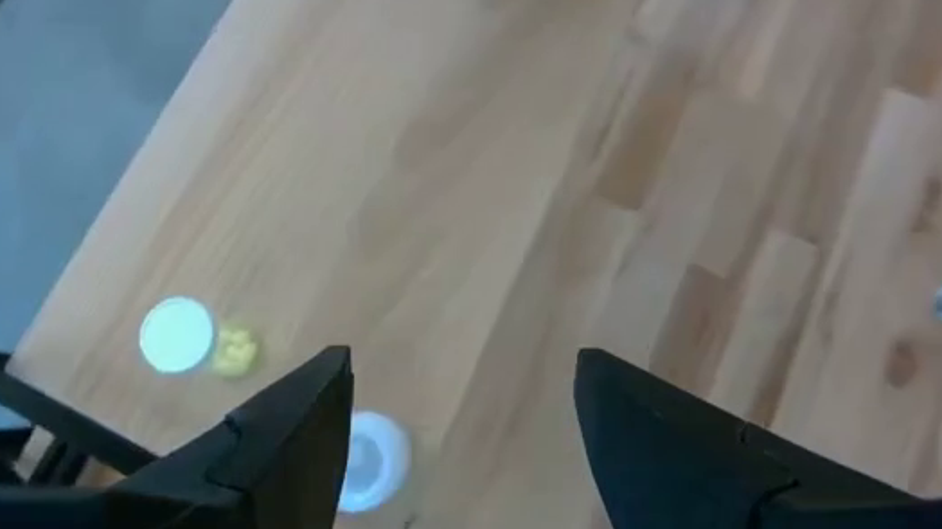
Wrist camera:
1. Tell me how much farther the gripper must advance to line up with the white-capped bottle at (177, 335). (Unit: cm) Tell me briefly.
8.7 cm along the approach axis.
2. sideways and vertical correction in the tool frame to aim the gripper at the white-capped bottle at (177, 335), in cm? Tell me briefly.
It's 9.6 cm to the left and 3.4 cm down.
